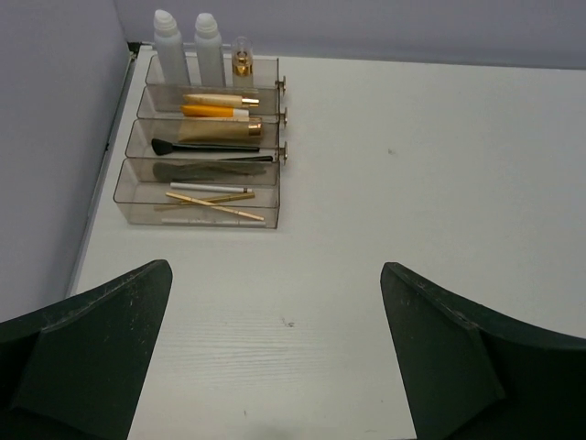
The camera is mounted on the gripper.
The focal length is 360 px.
[request] Work out how far the gold-capped vial at (243, 57) is from the camera's viewpoint. Round it.
[reply] 58cm
[request] Seen from the camera, which is farther off, pixel (377, 69) or pixel (436, 210)?
[reply] Pixel (377, 69)
[request] how far the gold-capped vial at (243, 57) from pixel (221, 73)
Round it.
[reply] 5cm
[request] How far does the camera sit from pixel (480, 331)? Round it.
[reply] 7cm
[request] How long would a straight line from the black brush at (206, 148) to pixel (223, 272) be? Round it.
[reply] 22cm
[request] What is the depth separation between pixel (353, 346) and the black brush at (206, 148), the farther of the two? Round it.
[reply] 14cm
[request] Need depth of pixel (135, 423) from the camera. Round it.
[reply] 40cm
